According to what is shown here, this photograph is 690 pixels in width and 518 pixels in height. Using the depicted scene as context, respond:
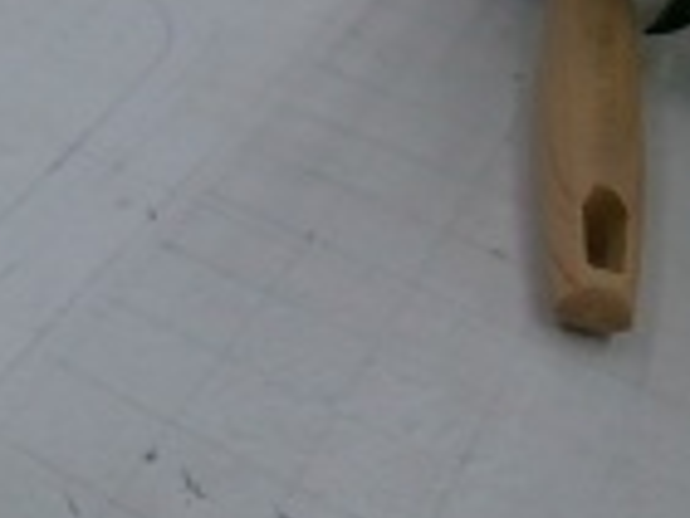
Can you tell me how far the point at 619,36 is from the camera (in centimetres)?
28.4

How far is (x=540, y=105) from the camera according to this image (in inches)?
10.54

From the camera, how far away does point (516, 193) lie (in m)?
0.260

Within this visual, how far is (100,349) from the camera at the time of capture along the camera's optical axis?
196 mm

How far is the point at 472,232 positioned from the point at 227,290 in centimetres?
6.1

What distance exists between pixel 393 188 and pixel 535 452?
75mm

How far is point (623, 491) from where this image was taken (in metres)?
0.201

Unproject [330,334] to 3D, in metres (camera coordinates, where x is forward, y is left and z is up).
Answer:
(0.213, 0.004, -0.015)

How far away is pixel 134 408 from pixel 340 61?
0.431 ft

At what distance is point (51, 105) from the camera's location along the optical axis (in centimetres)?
24.9

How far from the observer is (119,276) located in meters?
0.212

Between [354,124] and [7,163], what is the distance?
3.35 inches

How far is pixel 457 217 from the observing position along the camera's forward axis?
24.9 centimetres

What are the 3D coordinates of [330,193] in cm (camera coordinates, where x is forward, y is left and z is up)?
(24.6, 0.4, 1.5)

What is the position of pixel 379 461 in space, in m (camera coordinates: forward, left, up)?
(0.192, -0.006, -0.036)

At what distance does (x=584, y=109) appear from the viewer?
0.259 metres

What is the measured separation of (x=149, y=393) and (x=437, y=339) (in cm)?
6.1

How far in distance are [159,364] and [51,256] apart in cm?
3.5
